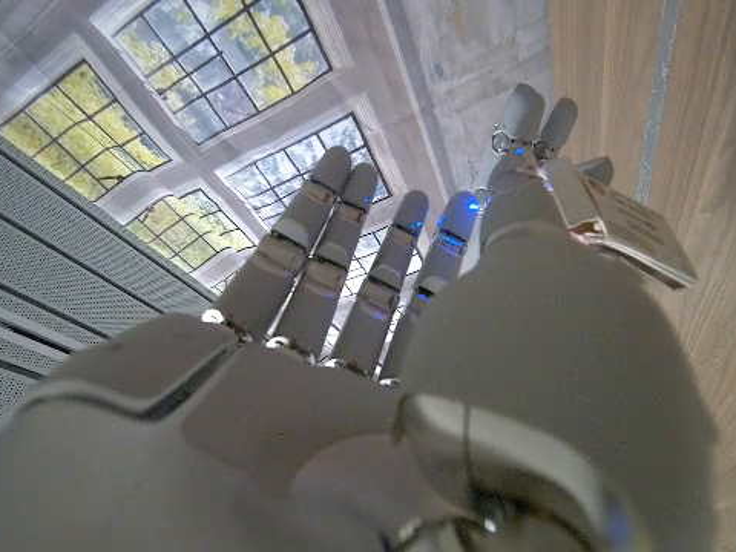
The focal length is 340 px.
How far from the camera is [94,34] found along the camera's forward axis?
19.06 inches

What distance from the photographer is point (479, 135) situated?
0.602 m

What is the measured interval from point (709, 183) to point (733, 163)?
33mm

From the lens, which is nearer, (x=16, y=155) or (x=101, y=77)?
(x=101, y=77)

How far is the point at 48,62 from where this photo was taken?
20.32 inches

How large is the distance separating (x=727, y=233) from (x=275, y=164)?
589mm

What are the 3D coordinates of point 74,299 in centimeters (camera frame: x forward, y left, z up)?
(120.4, 104.5, -8.0)

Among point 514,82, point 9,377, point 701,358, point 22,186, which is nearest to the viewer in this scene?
point 701,358

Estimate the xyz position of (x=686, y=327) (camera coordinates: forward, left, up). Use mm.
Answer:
(377, -347, -52)

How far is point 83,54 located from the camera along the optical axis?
1.656 ft

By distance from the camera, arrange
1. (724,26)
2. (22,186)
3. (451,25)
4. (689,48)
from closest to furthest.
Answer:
1. (724,26)
2. (689,48)
3. (451,25)
4. (22,186)

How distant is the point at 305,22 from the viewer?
18.42 inches

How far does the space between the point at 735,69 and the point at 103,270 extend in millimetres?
1668

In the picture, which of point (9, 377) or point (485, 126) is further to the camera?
point (9, 377)

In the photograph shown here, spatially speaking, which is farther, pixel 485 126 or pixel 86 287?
pixel 86 287

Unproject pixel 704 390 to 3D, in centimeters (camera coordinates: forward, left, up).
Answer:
(37.6, -36.8, -11.6)

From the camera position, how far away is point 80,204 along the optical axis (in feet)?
4.260

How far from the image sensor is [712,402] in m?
0.369

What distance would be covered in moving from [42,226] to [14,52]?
903 millimetres

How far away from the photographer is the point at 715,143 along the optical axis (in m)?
0.257

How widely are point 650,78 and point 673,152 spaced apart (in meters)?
0.063

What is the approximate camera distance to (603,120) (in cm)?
41.7

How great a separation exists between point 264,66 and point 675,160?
50.1cm
